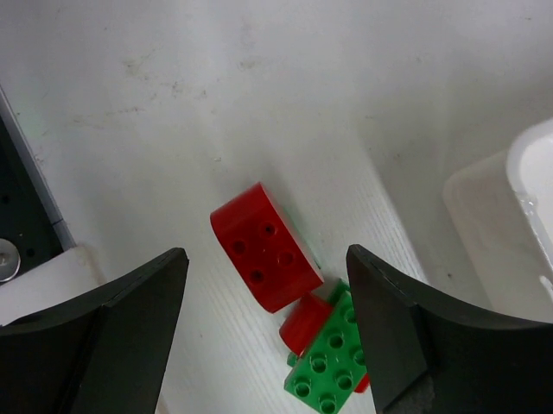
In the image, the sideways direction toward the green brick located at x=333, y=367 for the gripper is right.
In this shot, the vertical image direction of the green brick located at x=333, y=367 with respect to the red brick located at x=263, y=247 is down.
